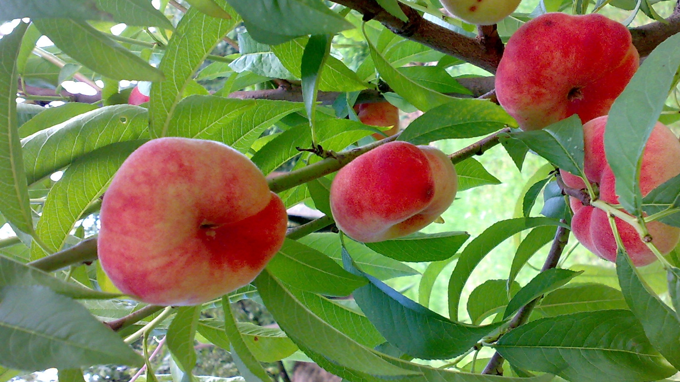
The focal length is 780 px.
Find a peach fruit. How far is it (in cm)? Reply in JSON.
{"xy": [187, 223], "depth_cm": 29.1}
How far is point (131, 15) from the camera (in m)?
0.315
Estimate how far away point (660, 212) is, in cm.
30.2
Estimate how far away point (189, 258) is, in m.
0.292
